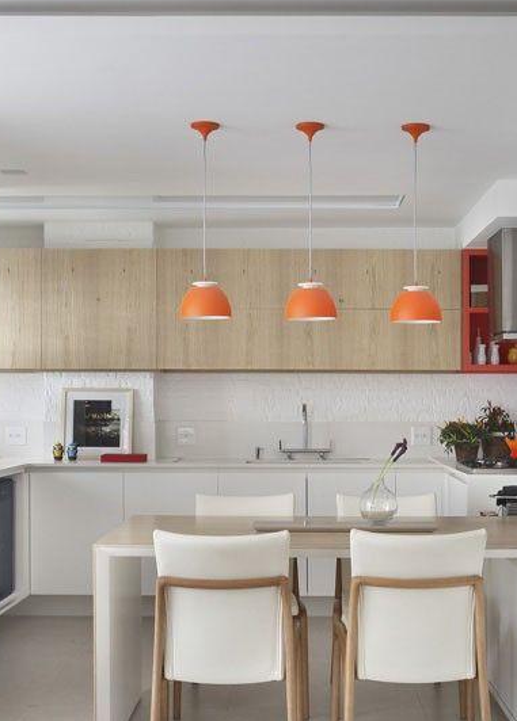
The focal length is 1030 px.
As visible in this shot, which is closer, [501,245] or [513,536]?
[513,536]

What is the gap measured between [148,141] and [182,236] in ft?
8.49

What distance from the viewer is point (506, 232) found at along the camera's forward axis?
627cm

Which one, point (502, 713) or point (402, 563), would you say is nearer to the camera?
point (402, 563)

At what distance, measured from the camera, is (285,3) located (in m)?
3.41

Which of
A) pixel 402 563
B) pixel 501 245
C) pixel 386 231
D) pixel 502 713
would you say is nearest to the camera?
pixel 402 563

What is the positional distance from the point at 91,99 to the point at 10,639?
3.40 metres

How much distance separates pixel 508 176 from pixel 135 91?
2421mm

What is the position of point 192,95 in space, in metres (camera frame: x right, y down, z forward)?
(-0.27, -1.07, 4.21)

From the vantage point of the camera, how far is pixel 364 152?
520cm

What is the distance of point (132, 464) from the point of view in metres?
6.80

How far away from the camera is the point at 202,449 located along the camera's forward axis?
24.9 feet

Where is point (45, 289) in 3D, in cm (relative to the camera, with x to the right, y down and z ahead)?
(-147, -49, 717)

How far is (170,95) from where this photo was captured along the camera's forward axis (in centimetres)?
420

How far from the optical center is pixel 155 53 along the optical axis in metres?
3.68

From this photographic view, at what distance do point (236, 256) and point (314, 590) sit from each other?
7.79 feet

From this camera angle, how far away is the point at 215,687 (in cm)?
500

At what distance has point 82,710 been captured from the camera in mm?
4649

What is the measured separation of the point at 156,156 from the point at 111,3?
1.89 m

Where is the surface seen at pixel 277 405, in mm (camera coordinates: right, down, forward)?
(141, 339, 7624)

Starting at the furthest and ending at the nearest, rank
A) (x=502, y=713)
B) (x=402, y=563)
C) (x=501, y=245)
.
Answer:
(x=501, y=245)
(x=502, y=713)
(x=402, y=563)

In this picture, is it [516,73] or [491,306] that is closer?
[516,73]

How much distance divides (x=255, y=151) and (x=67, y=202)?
1.88 meters
